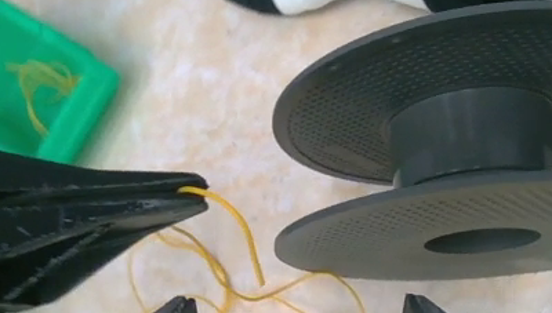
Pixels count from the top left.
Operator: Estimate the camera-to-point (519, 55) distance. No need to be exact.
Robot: Somewhere near 9 in.
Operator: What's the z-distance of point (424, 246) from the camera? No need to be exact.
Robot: The depth is 11 in.
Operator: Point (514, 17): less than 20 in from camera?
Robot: Yep
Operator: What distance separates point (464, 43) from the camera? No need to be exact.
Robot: Its depth is about 9 in.
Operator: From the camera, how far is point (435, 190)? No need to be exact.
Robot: 8 in.
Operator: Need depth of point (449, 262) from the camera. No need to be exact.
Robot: Estimated at 12 in.
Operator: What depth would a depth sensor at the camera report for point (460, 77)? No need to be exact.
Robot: Roughly 10 in.
